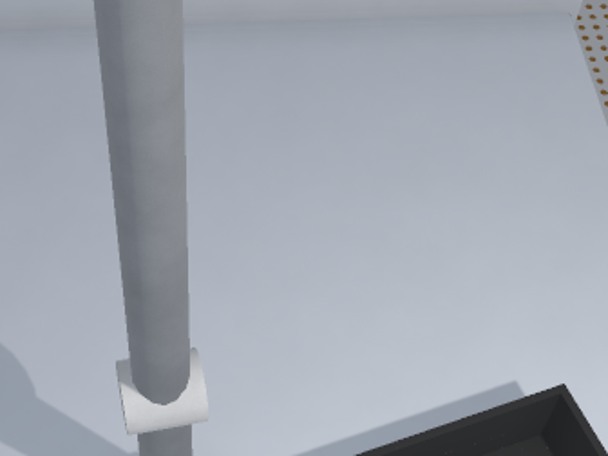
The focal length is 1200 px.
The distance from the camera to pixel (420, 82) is 132.2 cm.
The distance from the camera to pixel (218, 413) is 105.2 cm.
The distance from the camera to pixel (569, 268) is 117.7 cm.
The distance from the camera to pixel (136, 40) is 54.4 cm.
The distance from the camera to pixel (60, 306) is 111.1 cm.
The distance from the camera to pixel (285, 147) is 125.1 cm.
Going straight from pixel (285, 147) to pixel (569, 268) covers 31.3 cm.
